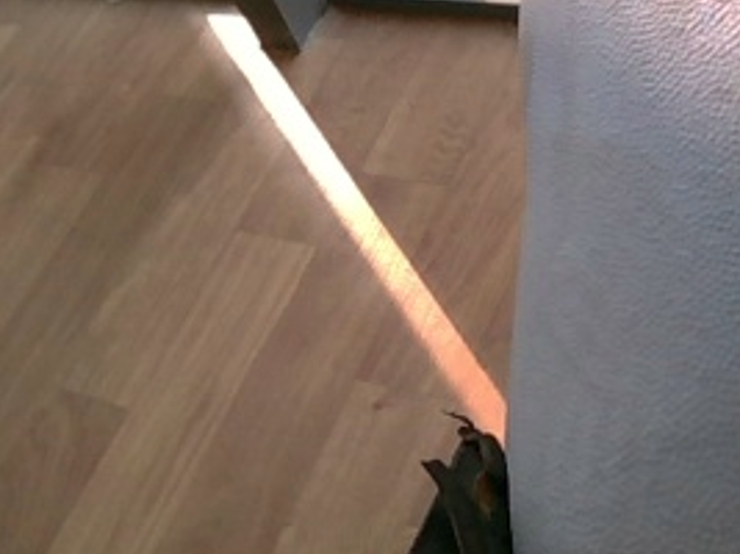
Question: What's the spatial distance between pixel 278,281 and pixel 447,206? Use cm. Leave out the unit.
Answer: 18.9

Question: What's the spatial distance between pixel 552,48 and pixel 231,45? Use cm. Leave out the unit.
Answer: 136.7

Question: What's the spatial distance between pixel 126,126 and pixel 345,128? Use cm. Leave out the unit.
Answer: 30.0

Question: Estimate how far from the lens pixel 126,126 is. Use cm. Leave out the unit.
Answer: 137.7

